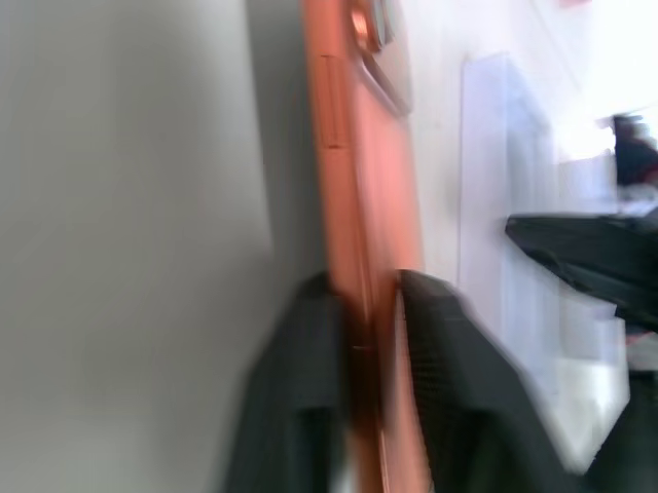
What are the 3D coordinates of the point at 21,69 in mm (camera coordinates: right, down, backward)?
(-53, -31, -69)

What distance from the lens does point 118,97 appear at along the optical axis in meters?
0.079

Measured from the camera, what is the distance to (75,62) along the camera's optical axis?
75 millimetres

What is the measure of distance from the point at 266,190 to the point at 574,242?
12.2 cm

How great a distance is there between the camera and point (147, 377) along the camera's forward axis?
8.0 centimetres

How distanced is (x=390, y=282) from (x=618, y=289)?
113 mm

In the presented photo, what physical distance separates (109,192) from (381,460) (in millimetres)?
74

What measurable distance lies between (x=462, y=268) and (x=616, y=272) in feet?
0.207

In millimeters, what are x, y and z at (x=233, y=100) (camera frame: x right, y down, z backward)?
(-23, -37, -100)

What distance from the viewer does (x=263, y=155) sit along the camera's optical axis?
0.105m

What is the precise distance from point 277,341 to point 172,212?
0.037m

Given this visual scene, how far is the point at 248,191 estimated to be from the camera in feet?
0.328

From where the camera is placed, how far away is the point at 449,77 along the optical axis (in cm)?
20.2

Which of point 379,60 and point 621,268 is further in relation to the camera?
point 621,268

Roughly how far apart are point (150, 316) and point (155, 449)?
27 mm

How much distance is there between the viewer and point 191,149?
0.295 feet

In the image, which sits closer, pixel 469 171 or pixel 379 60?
pixel 379 60

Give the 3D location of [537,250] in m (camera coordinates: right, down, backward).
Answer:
(0.080, 0.001, -0.154)

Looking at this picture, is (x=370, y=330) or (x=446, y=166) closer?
(x=370, y=330)

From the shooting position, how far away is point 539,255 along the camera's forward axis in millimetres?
155

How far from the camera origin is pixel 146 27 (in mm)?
85
